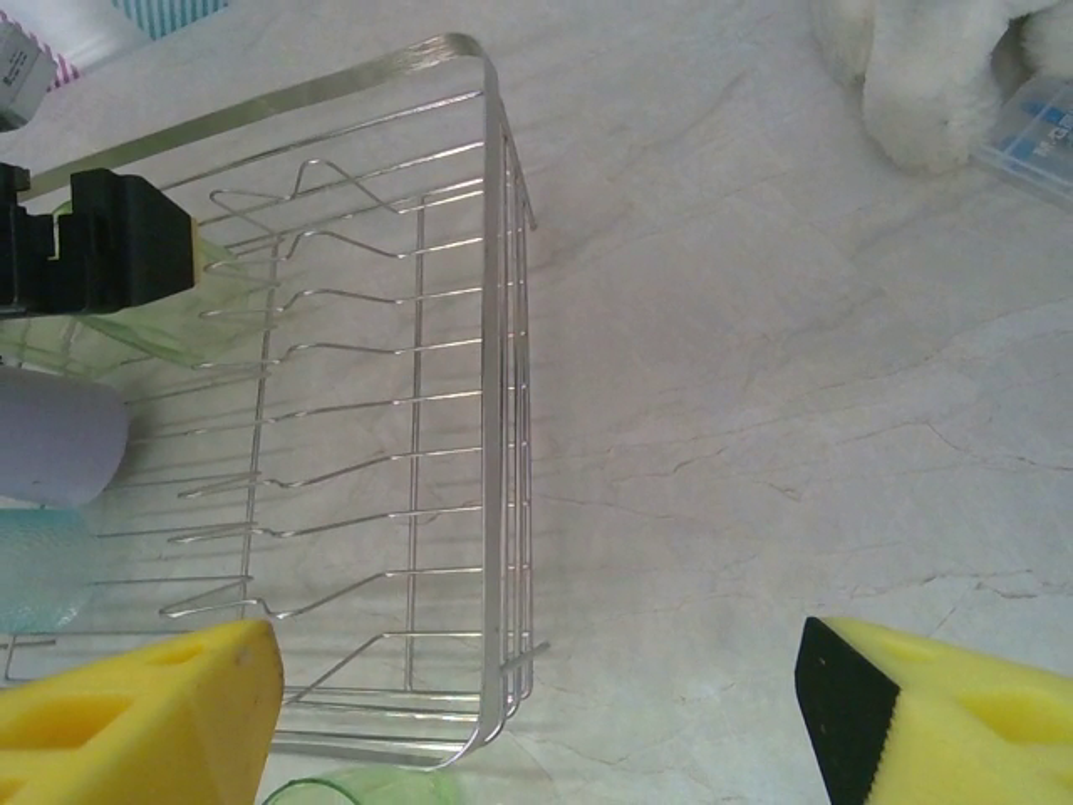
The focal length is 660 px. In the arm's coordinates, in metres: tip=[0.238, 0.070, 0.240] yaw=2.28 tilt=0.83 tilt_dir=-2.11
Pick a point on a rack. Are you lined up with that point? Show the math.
Rack: at (326, 478)
Spot straight below the gripper: (708, 629)
Offset right in the picture ≈ -0.216 m
Offset up in the picture ≈ 0.088 m
Picture right, in the arm's axes = (cos(yaw), sin(yaw)) = (cos(2.28), sin(2.28)) = (-0.651, 0.759)
Picture up, in the arm's axes = (-sin(yaw), cos(yaw)) = (-0.759, -0.651)
Move = offset right * picture right + offset up * picture up = -0.216 * (-0.651, 0.759) + 0.088 * (-0.759, -0.651) = (0.074, -0.221) m
Goal = tip + move = (0.238, 0.070) + (0.074, -0.221) = (0.312, -0.151) m
Distance to move = sqrt(0.074^2 + (-0.221)^2) = 0.233 m
Lined up (within 0.02 m)? 0.233 >= 0.02, so no
